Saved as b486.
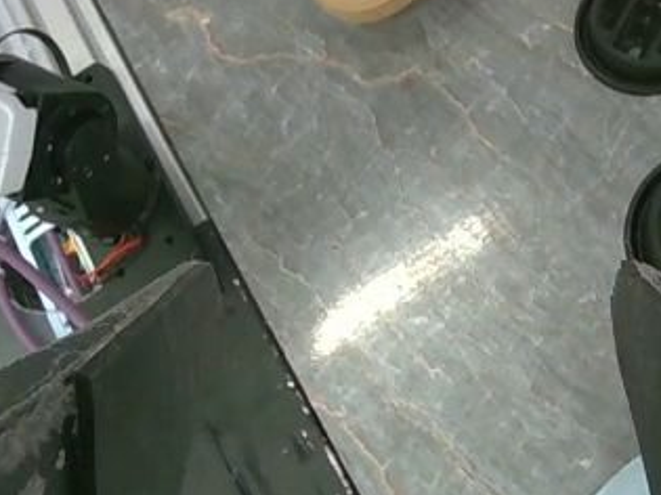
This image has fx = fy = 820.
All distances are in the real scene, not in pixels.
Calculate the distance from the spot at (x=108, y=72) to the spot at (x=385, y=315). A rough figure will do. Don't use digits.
Two hundred seventy-three millimetres.
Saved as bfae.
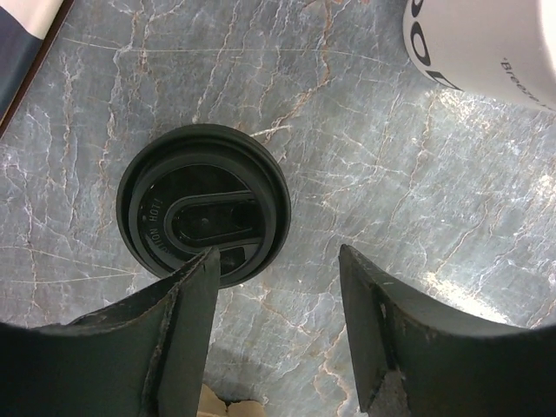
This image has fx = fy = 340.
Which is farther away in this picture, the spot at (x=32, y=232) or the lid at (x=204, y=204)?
The spot at (x=32, y=232).
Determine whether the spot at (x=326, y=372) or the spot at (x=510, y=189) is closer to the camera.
The spot at (x=510, y=189).
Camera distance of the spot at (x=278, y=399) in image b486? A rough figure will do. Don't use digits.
Five hundred thirty-two millimetres.
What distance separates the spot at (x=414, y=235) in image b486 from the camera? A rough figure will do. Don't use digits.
Five hundred twenty-four millimetres.
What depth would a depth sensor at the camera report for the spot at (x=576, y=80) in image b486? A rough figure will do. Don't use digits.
Five hundred nine millimetres.
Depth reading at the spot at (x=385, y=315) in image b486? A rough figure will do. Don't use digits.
Five hundred twenty-two millimetres.
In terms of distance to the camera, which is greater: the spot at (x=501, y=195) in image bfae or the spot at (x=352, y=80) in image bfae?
The spot at (x=501, y=195) in image bfae.
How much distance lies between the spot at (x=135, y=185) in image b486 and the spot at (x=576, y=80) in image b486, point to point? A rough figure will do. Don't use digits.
Two hundred eighty-eight millimetres.
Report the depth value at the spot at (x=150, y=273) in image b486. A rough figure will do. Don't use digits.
Five hundred sixty-five millimetres.
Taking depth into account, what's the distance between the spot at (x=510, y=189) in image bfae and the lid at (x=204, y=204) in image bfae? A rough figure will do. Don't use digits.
One hundred seventy-nine millimetres.
